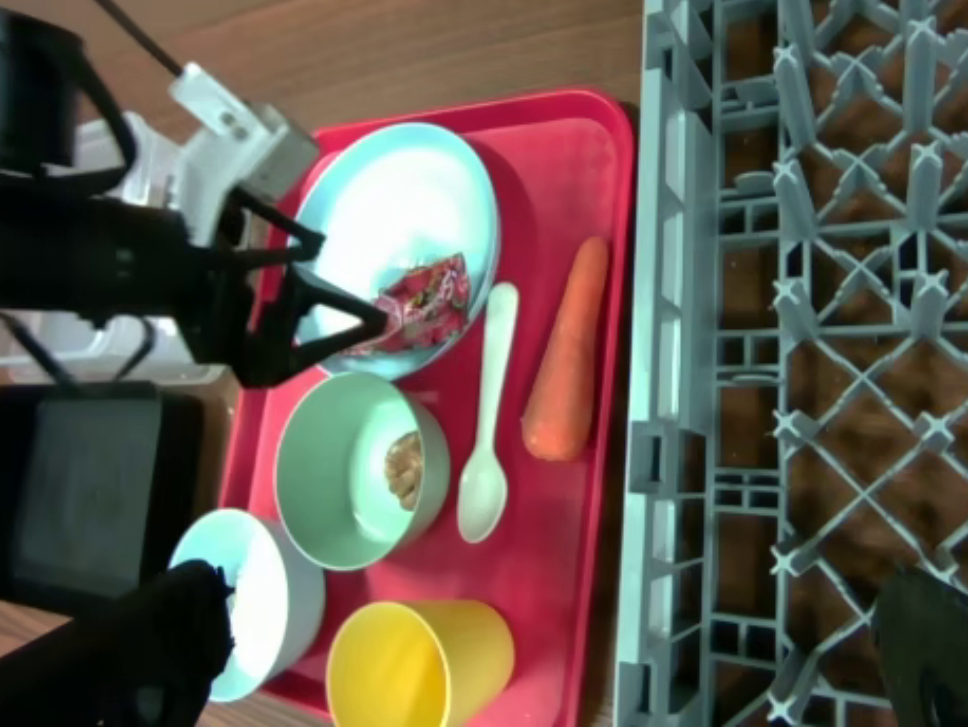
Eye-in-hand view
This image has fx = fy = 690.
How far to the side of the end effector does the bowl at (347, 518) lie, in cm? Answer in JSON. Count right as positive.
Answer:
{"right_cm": -13.4}
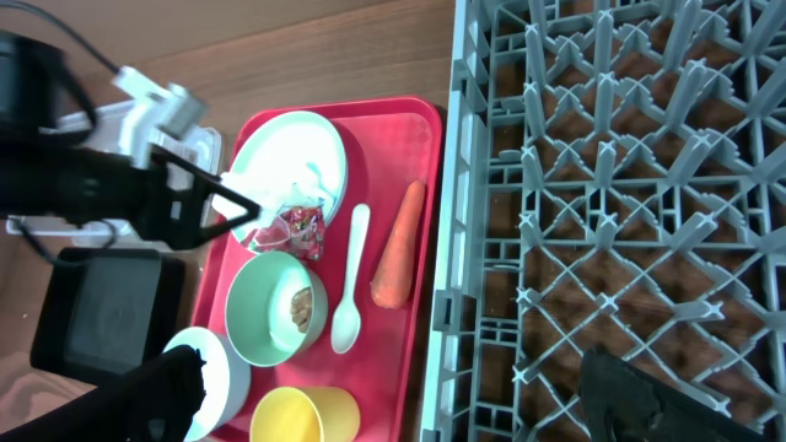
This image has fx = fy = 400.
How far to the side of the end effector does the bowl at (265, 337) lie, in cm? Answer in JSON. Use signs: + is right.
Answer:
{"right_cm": -14.1}
